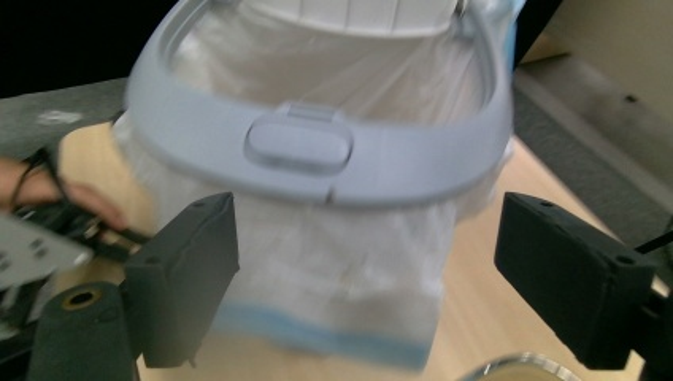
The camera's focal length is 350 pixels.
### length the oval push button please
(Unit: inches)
1.6

